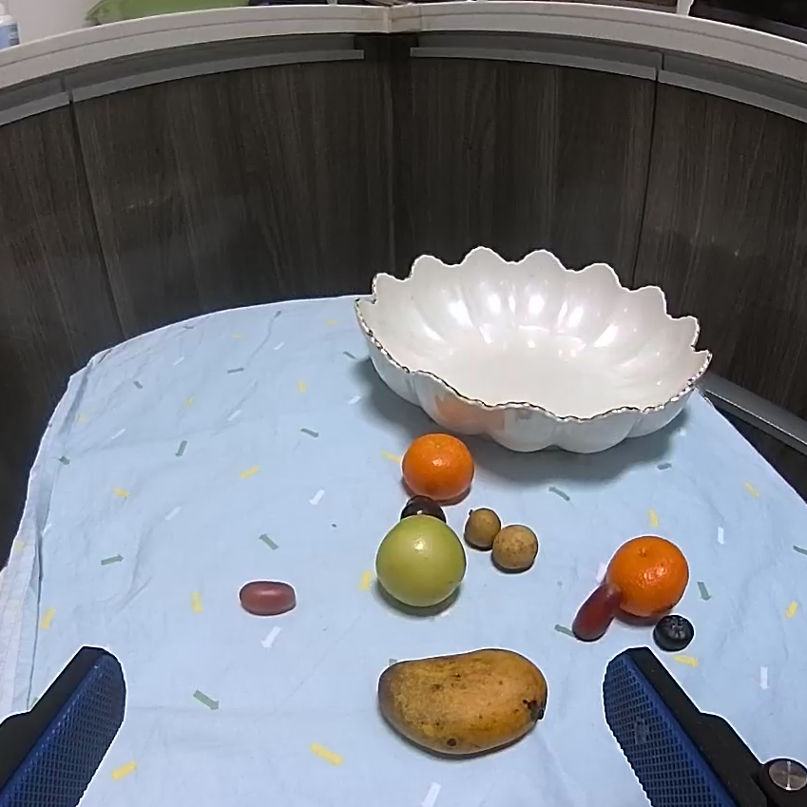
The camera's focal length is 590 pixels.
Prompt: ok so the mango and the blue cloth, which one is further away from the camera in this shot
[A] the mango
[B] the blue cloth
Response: [B] the blue cloth

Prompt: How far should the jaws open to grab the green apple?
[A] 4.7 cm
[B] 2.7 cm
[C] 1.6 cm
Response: [A] 4.7 cm

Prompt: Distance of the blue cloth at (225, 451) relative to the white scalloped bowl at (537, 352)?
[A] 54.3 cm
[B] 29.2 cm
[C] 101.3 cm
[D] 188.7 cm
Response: [B] 29.2 cm

